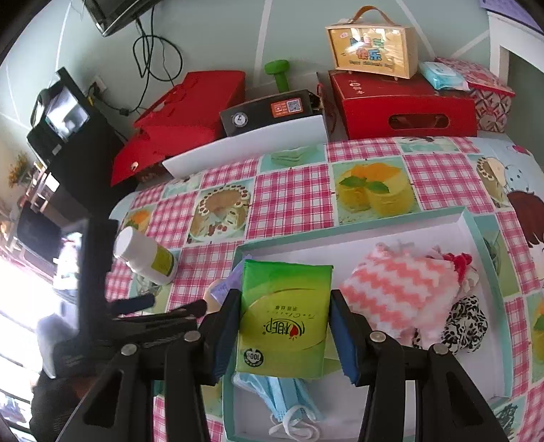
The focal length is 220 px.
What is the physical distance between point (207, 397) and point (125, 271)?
0.983 feet

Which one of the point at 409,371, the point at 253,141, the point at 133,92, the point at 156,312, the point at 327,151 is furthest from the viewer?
the point at 133,92

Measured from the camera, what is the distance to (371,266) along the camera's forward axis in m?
0.164

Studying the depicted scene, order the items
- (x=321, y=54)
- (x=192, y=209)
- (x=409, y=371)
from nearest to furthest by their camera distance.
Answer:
(x=409, y=371) → (x=192, y=209) → (x=321, y=54)

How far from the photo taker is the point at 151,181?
727mm

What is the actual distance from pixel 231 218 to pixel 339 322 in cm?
27.2

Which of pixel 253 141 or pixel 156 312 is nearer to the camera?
pixel 156 312

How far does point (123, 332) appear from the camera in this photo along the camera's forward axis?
106 millimetres

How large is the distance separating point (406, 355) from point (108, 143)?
3.107 ft

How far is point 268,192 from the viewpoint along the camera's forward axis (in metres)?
0.342

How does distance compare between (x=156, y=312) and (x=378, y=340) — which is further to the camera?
(x=156, y=312)

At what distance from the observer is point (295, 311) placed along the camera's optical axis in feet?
0.333

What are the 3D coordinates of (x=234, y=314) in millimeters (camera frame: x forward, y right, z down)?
(99, -18, 45)

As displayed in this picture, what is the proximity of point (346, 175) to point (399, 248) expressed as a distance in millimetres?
136

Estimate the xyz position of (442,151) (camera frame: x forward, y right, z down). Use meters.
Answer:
(0.271, 0.277, -0.121)

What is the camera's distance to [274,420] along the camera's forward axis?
0.154 metres

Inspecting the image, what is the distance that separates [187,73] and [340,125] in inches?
20.30

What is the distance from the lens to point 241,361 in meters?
0.097

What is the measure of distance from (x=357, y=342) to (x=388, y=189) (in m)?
0.253

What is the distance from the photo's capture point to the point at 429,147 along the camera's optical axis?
0.930 feet

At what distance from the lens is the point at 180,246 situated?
349 mm

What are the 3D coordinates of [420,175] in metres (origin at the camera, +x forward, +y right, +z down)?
(0.263, 0.213, -0.070)

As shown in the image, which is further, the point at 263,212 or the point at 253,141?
the point at 253,141
